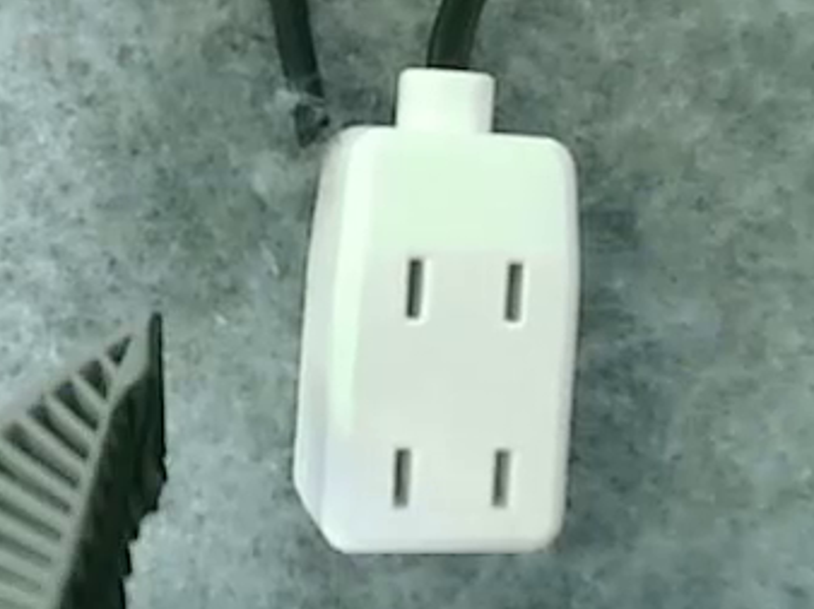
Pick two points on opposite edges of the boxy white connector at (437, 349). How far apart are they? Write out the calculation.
Physical size ≈ 5.5 cm
Opposite edges: (425, 549), (455, 71)
Size in pixels = √((455 − 425)² + (549 − 71)²) = 479 px
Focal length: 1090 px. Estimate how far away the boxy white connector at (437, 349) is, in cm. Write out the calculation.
Depth = focal length × physical size / size in pixels = 1090 × 5.5 / 479 = 12.5 cm
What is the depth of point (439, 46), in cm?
13.5
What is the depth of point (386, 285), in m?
0.121
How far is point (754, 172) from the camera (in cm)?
14.5
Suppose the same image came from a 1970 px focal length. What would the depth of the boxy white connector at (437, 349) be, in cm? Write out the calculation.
Depth = focal length × physical size / size in pixels = 1970 × 5.5 / 479 = 22.6 cm
